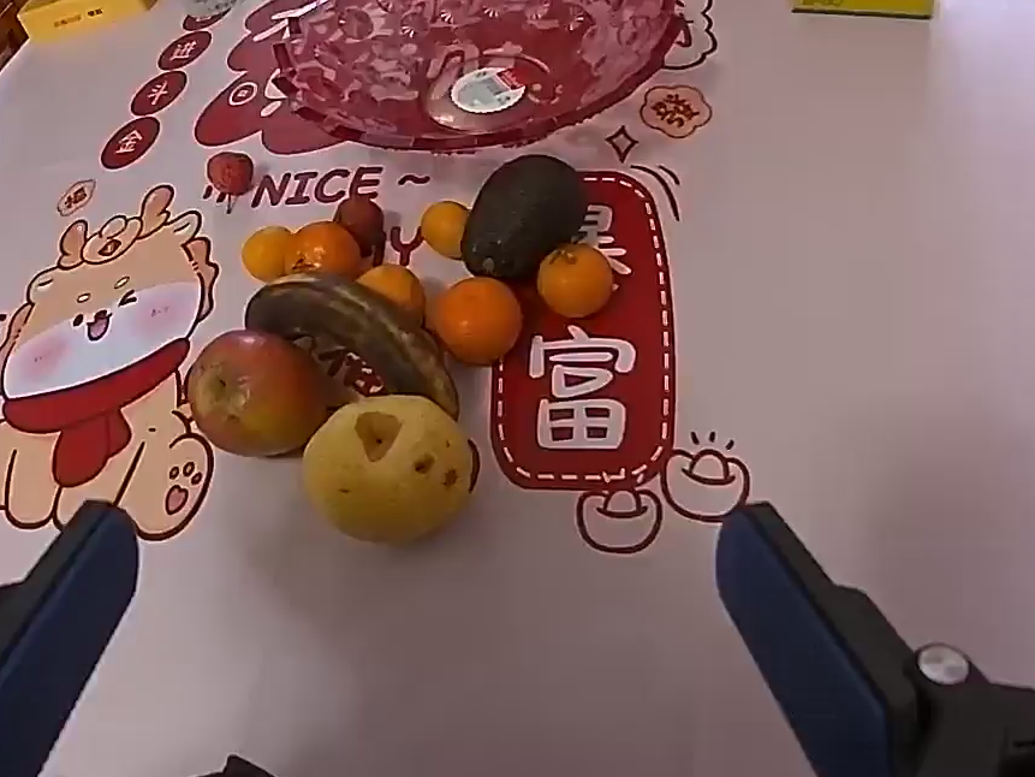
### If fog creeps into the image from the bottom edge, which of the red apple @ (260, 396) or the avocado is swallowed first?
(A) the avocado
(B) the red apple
(B)

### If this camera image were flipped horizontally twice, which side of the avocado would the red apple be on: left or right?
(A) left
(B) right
(A)

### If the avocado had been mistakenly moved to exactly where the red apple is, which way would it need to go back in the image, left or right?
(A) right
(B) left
(A)

